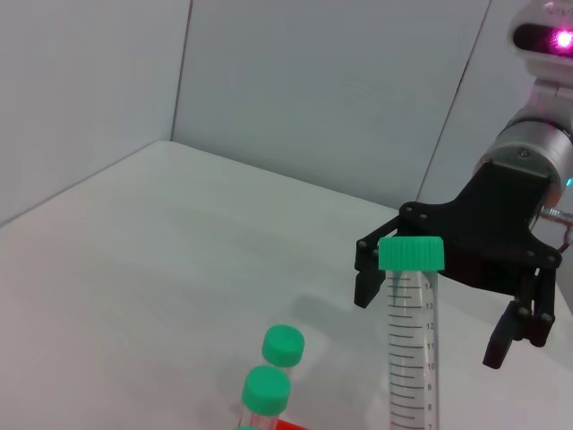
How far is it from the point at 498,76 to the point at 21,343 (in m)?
0.652

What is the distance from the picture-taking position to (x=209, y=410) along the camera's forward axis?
0.381m

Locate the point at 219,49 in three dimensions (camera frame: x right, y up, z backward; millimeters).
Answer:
(-90, 248, -811)

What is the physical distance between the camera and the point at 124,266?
511 mm

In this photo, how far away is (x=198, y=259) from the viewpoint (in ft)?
1.821

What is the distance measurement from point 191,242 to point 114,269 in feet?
0.326

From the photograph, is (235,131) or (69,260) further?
(235,131)

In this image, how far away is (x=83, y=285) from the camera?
1.547ft

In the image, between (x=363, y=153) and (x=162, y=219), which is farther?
(x=363, y=153)

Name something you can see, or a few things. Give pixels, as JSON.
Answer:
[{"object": "tube", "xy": [412, 359]}]

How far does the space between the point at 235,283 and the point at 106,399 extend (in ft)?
0.617

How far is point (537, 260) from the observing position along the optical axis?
29.2 centimetres

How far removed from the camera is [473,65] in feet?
2.433

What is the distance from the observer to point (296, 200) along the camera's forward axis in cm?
75.4

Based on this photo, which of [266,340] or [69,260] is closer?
[266,340]

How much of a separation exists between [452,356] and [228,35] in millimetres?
544

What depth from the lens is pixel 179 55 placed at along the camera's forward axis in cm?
80.4

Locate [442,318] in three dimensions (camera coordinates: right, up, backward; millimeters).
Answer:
(167, -104, -565)
